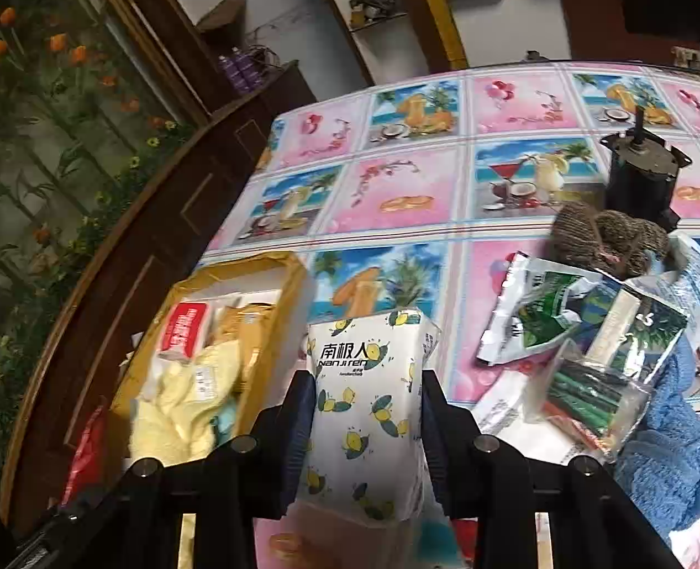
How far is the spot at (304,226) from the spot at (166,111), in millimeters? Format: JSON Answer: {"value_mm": 1125}
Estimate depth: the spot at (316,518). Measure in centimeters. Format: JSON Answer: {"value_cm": 16.9}
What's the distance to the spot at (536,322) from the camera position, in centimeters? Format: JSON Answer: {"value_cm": 16.2}
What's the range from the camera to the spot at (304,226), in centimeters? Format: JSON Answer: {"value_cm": 35.4}
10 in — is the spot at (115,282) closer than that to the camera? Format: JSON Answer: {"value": false}
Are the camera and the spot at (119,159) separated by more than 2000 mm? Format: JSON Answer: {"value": false}
